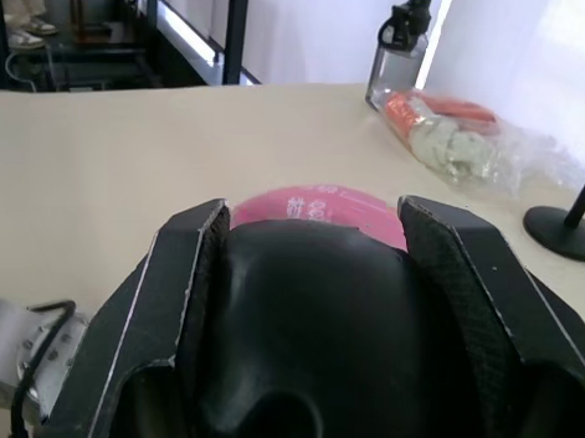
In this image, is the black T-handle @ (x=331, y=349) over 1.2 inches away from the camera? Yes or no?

Yes

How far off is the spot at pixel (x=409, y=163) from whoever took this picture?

~72.1 centimetres

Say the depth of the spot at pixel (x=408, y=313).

~7.1 centimetres

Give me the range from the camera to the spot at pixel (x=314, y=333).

~6.6 centimetres

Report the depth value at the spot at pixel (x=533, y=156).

~65.6 centimetres

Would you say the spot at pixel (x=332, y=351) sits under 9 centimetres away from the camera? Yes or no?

Yes

